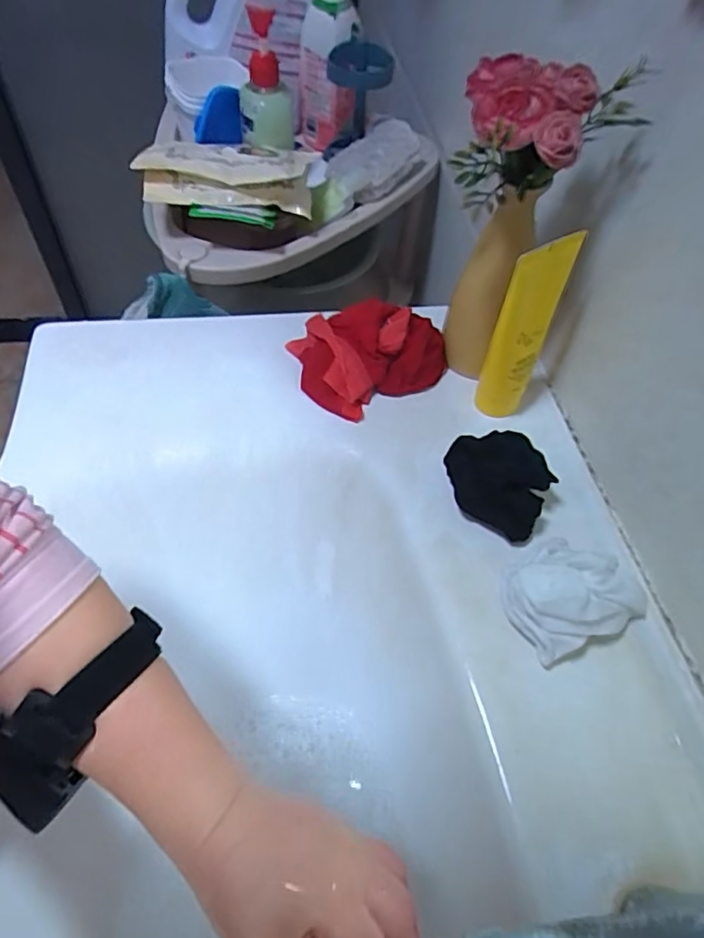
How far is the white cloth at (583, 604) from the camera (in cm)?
37.1
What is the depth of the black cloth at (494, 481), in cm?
42.6
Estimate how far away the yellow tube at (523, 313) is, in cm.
43.7
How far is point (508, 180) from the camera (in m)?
0.382
